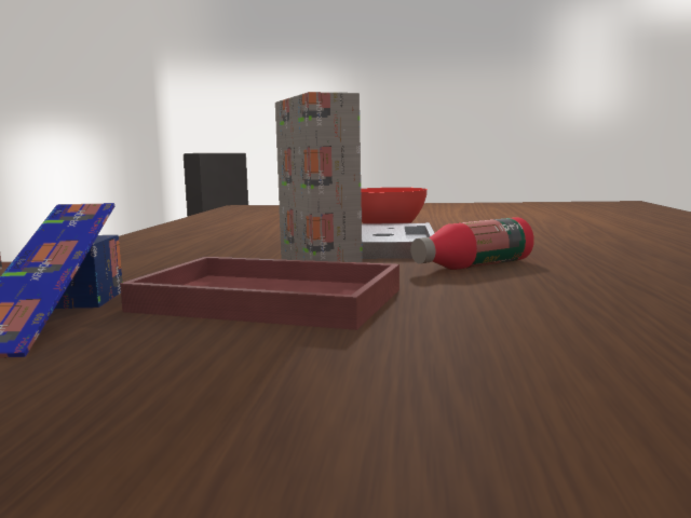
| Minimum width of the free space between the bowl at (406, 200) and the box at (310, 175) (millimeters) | 236 |
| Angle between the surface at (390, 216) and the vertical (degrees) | 33 |
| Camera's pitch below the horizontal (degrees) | 10 |
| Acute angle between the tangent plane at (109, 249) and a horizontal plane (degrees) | 90 |
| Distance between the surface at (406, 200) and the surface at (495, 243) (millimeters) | 327 |
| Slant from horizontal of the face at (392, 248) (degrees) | 90 |
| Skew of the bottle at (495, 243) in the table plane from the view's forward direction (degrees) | 60 |
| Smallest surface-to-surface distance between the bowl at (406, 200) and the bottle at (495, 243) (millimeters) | 259 |
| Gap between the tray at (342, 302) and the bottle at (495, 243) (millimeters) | 74 |
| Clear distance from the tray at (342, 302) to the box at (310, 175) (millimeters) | 21 |
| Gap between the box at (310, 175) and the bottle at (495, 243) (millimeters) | 60 |
